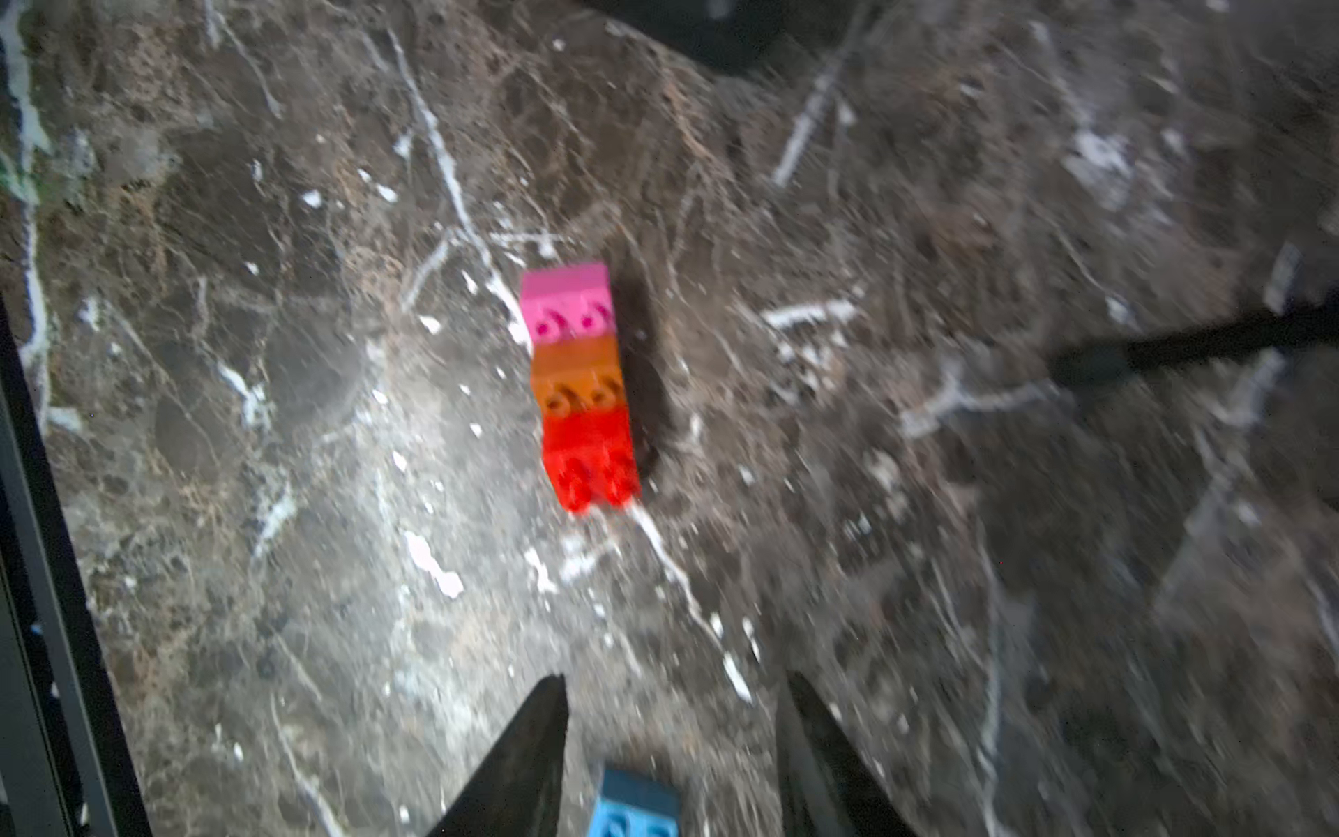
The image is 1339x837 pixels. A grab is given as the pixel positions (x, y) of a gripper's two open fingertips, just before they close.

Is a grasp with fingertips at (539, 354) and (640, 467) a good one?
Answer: No

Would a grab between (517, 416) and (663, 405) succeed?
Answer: Yes

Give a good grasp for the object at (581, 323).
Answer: [[521, 402], [653, 380]]

